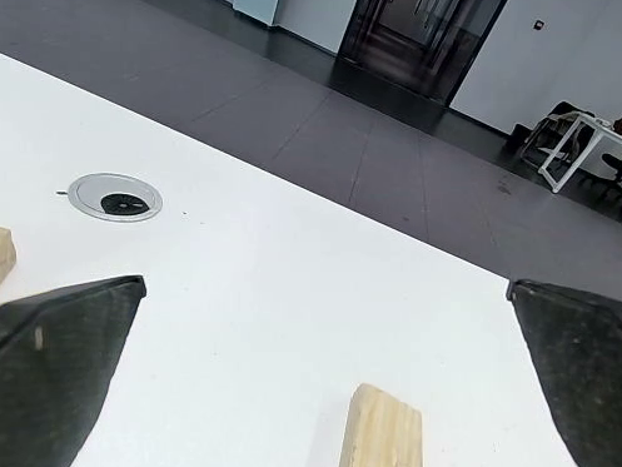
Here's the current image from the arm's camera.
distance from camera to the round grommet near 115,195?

Around 285 mm.

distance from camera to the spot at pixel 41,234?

Around 235 mm.

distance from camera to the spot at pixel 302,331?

Around 241 mm.

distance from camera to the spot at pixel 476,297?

Around 350 mm.

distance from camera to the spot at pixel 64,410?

Around 70 mm.

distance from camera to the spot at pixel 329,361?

Around 229 mm.

